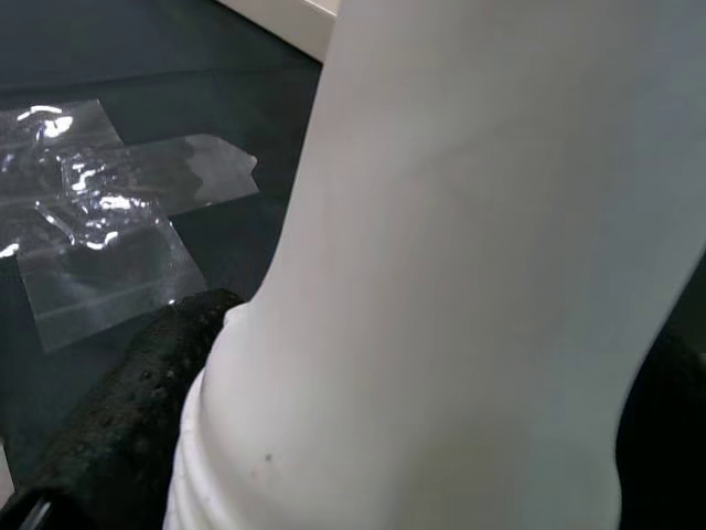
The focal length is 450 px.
[INFO] the leg at (442, 277) depth (from camera): 5.9 centimetres.
[INFO] the surface at (131, 193) to the surface at (214, 320) depth separation: 10.4 centimetres.
[INFO] the surface at (342, 167) compared to the surface at (109, 219), nearer: The surface at (342, 167).
[INFO] 3D dist the surface at (255, 145) to the leg at (442, 277): 17.5 centimetres.
[INFO] the surface at (255, 145) depth (from camera): 21.3 centimetres.
[INFO] est. distance the surface at (342, 167) to the surface at (47, 75): 23.5 centimetres.
